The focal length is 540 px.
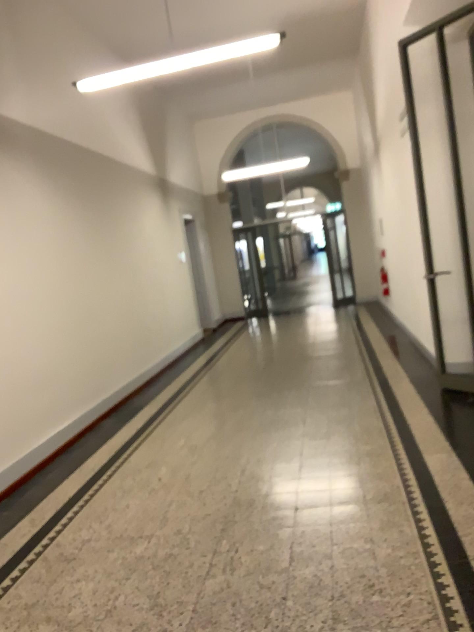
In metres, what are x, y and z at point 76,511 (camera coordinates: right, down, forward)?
(-1.05, 1.28, 3.47)

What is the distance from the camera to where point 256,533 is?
286cm

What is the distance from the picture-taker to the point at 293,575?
8.02 ft

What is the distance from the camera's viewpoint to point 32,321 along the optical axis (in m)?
4.65

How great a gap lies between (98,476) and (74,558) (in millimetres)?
1120

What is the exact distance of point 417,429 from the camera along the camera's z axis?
3926 millimetres

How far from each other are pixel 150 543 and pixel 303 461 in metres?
1.23

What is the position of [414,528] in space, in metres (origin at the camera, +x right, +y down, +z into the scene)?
(0.88, 1.07, 2.66)

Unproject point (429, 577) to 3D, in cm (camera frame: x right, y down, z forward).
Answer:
(82, 112, 228)

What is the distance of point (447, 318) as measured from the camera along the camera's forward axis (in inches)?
185

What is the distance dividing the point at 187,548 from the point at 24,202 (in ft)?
11.1

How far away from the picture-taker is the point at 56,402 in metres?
4.84

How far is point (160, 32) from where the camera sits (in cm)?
370

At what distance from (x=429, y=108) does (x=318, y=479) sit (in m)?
3.27

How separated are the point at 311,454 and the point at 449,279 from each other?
1974 mm

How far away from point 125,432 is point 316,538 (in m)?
2.67

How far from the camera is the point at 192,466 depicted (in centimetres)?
392

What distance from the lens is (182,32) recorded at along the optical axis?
369 cm
